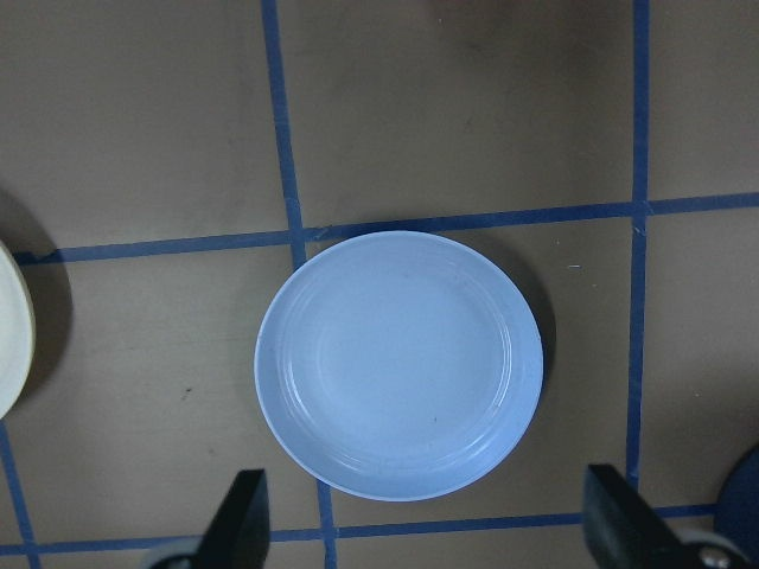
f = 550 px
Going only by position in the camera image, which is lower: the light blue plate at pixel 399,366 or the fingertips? the fingertips
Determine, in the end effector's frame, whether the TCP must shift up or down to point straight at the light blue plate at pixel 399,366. down
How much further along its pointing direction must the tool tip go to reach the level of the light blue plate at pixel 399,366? around 24.4 cm
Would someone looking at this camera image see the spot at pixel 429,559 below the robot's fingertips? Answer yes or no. yes
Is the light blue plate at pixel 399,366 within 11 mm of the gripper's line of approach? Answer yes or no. no
